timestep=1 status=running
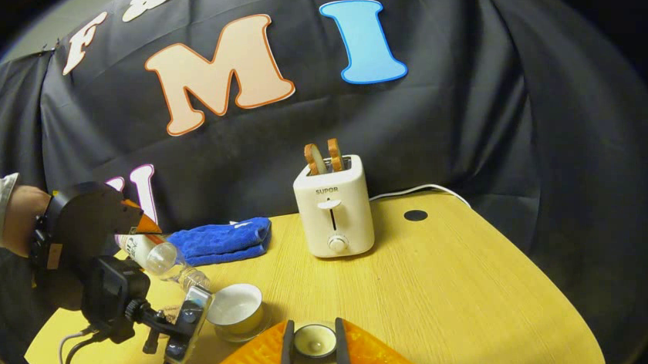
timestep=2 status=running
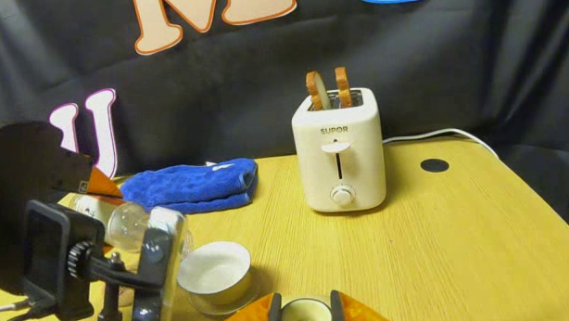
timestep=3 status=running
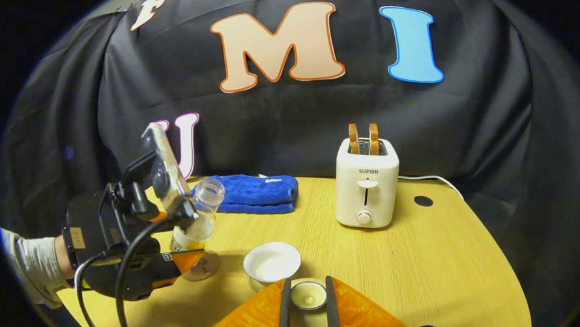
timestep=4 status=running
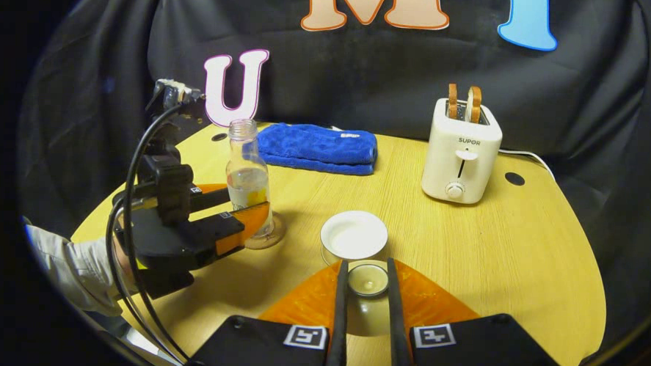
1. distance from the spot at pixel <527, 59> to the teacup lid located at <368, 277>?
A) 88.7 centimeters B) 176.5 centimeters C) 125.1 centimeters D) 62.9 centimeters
D
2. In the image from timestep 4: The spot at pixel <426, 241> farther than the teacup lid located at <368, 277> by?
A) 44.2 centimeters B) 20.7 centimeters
B
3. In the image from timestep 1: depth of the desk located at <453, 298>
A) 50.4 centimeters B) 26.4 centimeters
B
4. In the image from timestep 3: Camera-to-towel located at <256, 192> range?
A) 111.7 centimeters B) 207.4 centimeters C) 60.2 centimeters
C
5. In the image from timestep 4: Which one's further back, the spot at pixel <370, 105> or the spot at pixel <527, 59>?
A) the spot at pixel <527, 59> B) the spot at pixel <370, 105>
B
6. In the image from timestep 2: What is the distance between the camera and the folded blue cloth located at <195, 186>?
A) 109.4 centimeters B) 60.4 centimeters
B
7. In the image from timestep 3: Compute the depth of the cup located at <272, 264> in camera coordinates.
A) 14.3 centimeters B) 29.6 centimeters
B
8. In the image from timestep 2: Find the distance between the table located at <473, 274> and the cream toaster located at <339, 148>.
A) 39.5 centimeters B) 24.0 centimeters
B
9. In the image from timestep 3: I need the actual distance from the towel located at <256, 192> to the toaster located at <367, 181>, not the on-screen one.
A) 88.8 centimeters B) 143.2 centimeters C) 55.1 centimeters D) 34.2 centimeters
D
